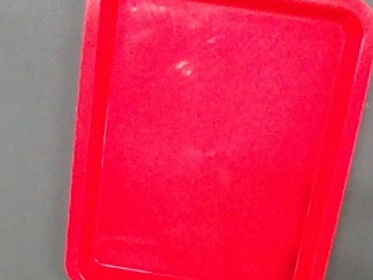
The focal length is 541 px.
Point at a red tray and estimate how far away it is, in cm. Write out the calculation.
Pixel: (222, 145)
Edges: (75, 125), (351, 165)
Apparent size = √((351 − 75)² + (165 − 125)²) = 279 px
Actual size ≈ 26.9 cm
Depth = focal length × actual size ÷ apparent size = 541 × 26.9 ÷ 279 = 52.2 cm
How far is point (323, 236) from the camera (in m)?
0.542
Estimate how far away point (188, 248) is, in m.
0.576
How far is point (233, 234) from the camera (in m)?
0.568
